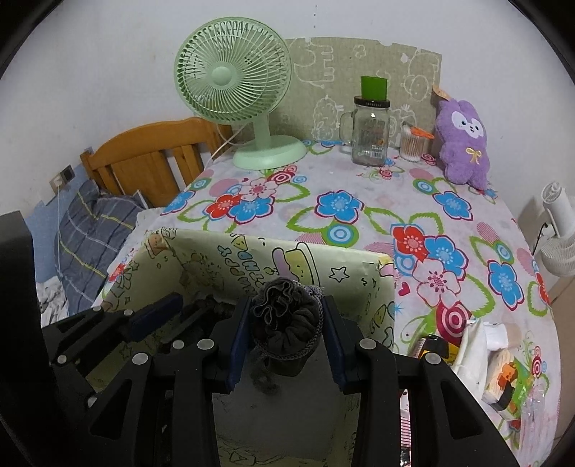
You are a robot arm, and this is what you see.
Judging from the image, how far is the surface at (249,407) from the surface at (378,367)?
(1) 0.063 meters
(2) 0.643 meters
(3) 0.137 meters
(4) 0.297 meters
3
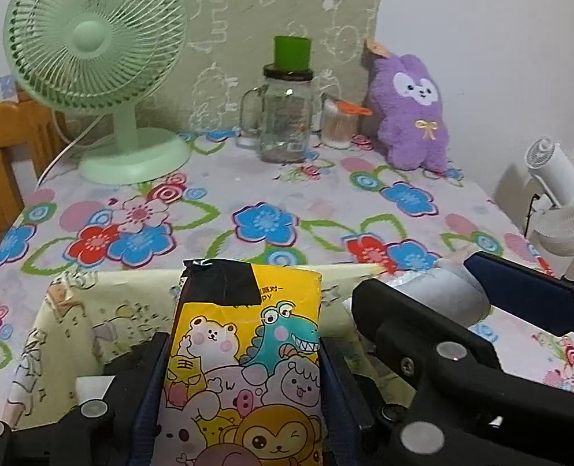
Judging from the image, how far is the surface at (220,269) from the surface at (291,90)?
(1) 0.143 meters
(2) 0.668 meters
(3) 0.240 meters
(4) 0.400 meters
4
